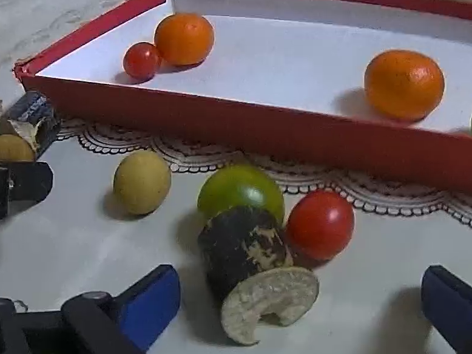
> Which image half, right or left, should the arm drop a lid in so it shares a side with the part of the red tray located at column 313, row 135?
Right.
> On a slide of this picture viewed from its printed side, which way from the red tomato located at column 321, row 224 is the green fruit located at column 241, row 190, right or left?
Left.
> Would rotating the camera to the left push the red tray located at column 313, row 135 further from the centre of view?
Yes.
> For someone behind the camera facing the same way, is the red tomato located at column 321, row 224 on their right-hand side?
Yes.
